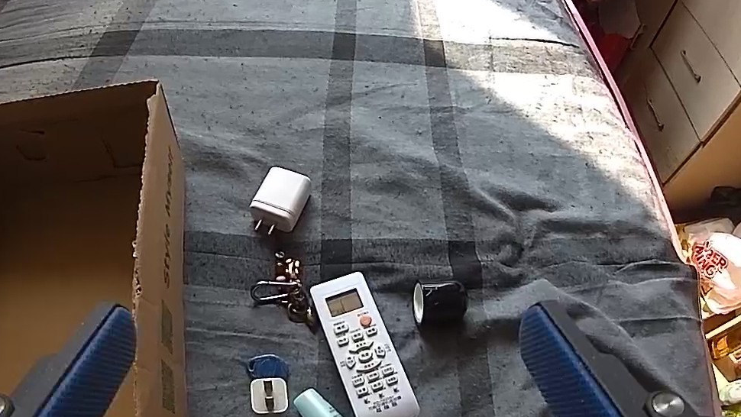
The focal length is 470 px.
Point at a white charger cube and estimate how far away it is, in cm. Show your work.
Pixel: (278, 203)
Opposite edges: (265, 230), (292, 171)
Span in the image = sqrt((292 - 265)**2 + (230 - 171)**2) = 65 px
Actual span ~ 6.0 cm
Depth = focal length * actual span / span in the image = 470 * 6.0 / 65 = 43.4 cm
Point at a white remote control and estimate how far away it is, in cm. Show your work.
Pixel: (367, 361)
Opposite edges: (336, 364), (391, 343)
Span in the image = sqrt((391 - 336)**2 + (364 - 343)**2) = 59 px
Actual span ~ 4.6 cm
Depth = focal length * actual span / span in the image = 470 * 4.6 / 59 = 36.6 cm
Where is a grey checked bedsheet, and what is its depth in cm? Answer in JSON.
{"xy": [376, 40], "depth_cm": 58.8}
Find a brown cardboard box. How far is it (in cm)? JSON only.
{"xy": [49, 192], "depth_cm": 43.0}
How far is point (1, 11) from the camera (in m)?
0.63
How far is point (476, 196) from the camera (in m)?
0.44
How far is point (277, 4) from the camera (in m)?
0.63
